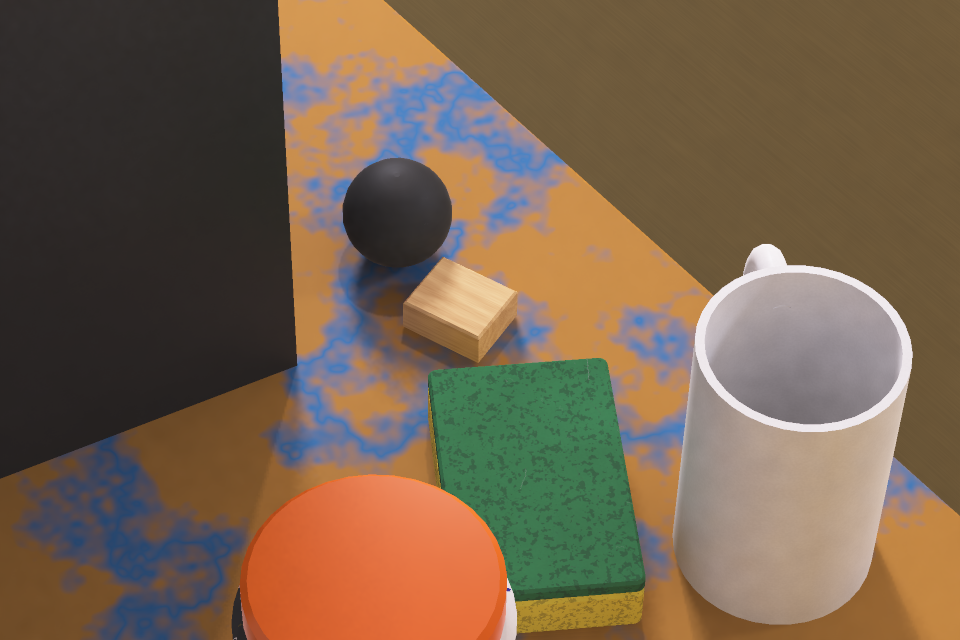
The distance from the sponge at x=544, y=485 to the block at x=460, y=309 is ninety-one millimetres.
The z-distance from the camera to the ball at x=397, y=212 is one thousand six millimetres.
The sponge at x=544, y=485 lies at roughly nine hundred forty-one millimetres from the camera.
